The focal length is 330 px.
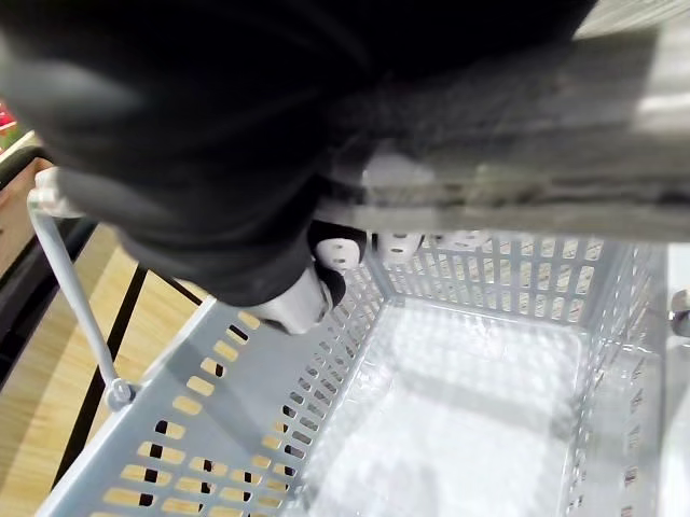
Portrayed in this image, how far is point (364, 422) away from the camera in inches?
11.96

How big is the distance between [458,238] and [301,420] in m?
0.221

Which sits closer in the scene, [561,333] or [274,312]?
[274,312]

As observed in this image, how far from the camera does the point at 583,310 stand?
26.7 cm

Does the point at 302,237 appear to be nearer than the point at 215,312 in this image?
Yes

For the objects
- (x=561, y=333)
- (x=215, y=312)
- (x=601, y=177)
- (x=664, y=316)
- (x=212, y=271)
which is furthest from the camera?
(x=561, y=333)

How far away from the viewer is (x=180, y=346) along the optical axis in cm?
17.9

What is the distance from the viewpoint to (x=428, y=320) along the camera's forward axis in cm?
34.5

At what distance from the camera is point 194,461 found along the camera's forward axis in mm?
195

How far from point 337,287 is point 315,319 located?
0.015 m

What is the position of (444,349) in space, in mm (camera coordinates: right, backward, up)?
(106, -322, -78)

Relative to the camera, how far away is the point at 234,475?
225 mm

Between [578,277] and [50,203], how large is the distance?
1.016ft

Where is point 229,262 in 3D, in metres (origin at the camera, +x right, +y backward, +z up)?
(-0.022, -0.066, 0.002)

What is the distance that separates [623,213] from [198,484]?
0.243m

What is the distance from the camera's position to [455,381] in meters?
0.299

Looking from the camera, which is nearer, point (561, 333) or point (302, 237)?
point (302, 237)

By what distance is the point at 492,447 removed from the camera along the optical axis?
0.846ft

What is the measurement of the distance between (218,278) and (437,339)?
0.297m

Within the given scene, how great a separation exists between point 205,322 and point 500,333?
26.4 centimetres

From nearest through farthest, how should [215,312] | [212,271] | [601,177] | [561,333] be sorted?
[601,177] → [212,271] → [215,312] → [561,333]

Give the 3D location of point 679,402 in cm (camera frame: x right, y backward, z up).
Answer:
(10.0, -9.3, -3.8)

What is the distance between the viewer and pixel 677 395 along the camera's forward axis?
94 mm
